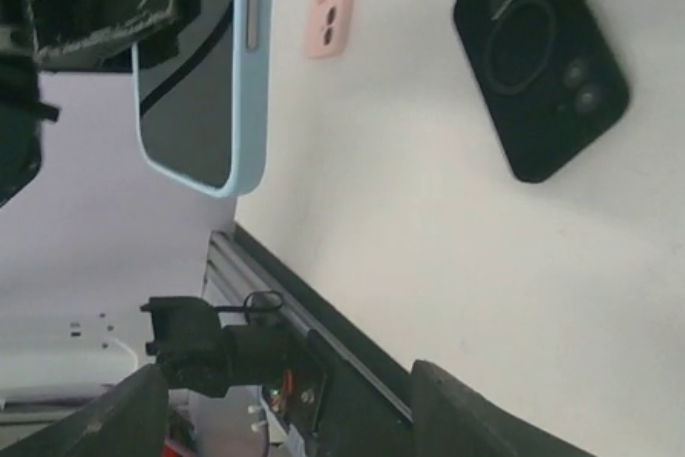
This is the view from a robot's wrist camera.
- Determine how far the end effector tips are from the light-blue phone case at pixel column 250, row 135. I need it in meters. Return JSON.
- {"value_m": 0.070}
